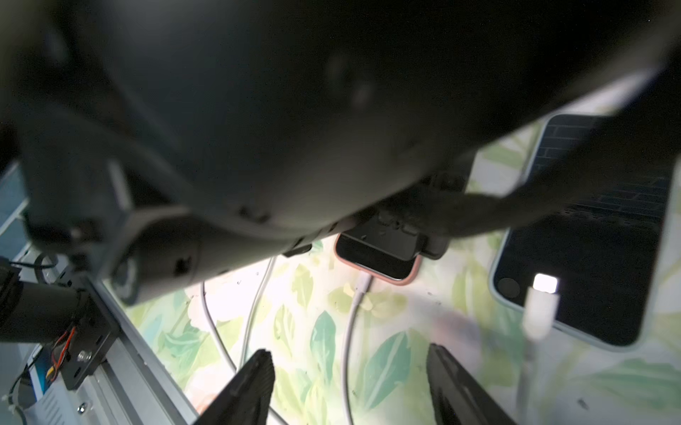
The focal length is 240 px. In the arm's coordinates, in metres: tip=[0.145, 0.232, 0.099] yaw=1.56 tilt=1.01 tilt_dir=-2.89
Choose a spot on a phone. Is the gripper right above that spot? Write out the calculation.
Phone: pixel (396, 270)
Where the gripper would land: (394, 358)
Error right in the picture ~ 0.008 m
Error up in the picture ~ 0.057 m
Picture right, in the arm's axes = (cos(yaw), sin(yaw)) = (cos(1.56), sin(1.56)) = (0.011, 1.000)
Picture up, in the arm's axes = (-sin(yaw), cos(yaw)) = (-1.000, 0.011)
Move = error right * picture right + error up * picture up = 0.008 * (0.011, 1.000) + 0.057 * (-1.000, 0.011) = (-0.057, 0.009) m
Goal = tip + move = (0.145, 0.232) + (-0.057, 0.009) = (0.088, 0.241) m
Distance to move = sqrt((-0.057)**2 + 0.009**2) = 0.058 m
Lined up (within 0.02 m)? 0.058 >= 0.02, so no
